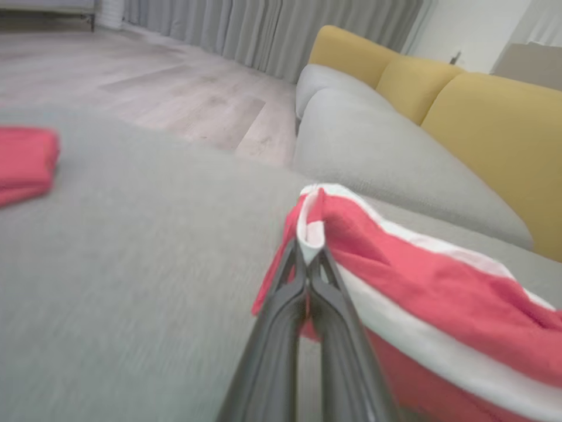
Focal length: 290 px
Q: What distance separates the spot at (x=314, y=75) from the camera?
A: Estimated at 191cm.
Q: Could you tell me how far apart the spot at (x=314, y=75) and the spot at (x=492, y=167) really are?
A: About 134cm.
Q: what's the real distance the spot at (x=504, y=211) to the spot at (x=442, y=97)
A: The distance is about 98cm.
Q: Figure out whether the spot at (x=104, y=278) or the spot at (x=156, y=47) is nearer the camera.
A: The spot at (x=104, y=278), I think.
